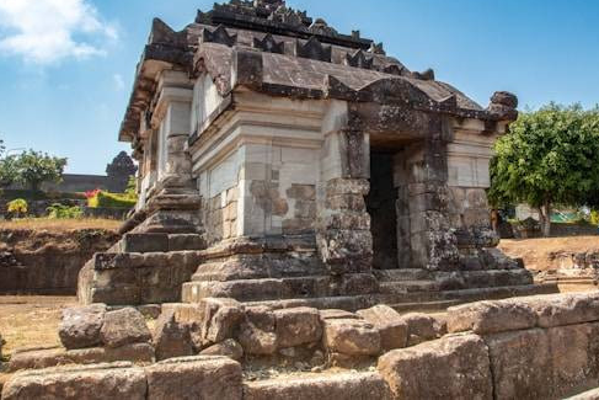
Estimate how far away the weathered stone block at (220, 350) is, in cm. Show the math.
Opposite edges: (199, 351), (242, 358)
Physical size ≈ 32.8 cm
Size in the image = √((242 - 199)² + (358 - 351)²) = 44 px
Focal length ≈ 550 px
Depth = focal length × physical size / size in the image = 550 × 32.8 / 44 = 410.0 cm
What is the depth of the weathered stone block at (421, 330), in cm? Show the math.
Opposite edges: (407, 327), (446, 327)
Physical size ≈ 33.3 cm
Size in the image = 446 - 407 = 39 px
Depth = focal length × physical size / size in the image = 550 × 33.3 / 39 = 469.6 cm
